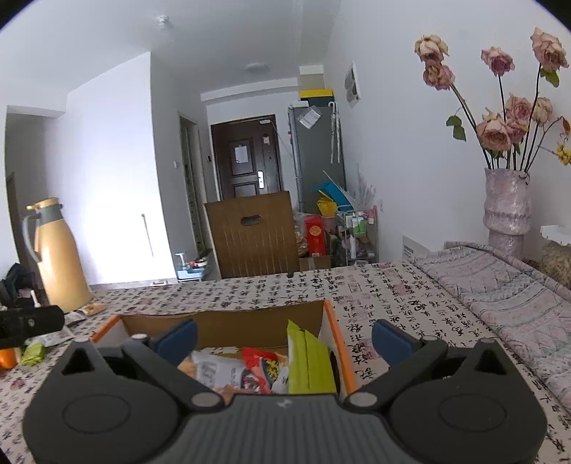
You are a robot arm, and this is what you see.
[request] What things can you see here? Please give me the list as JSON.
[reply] ["gripper jaws", "open cardboard box", "colourful packets", "patterned tablecloth", "beige jug", "vase", "pink flowers", "brown chair back", "dark wooden door", "white walls"]
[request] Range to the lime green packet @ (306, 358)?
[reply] 230 millimeters
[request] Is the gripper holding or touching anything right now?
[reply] No, the gripper's dark jaws are open and don't appear to be holding anything.
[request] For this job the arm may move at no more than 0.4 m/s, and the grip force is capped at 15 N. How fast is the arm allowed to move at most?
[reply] The arm may move at up to 0.4 m/s.
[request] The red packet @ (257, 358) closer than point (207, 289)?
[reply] yes
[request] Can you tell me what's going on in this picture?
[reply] A dark gripper reaches toward an open cardboard box of colourful packets on a patterned tablecloth, with a jug, a vase of flowers and a doorway around it in a white-walled room.
